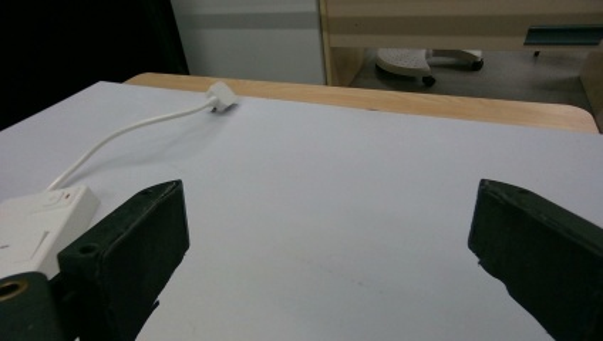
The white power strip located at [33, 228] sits 27.1 cm from the camera.
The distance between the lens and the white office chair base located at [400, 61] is 170.6 cm.
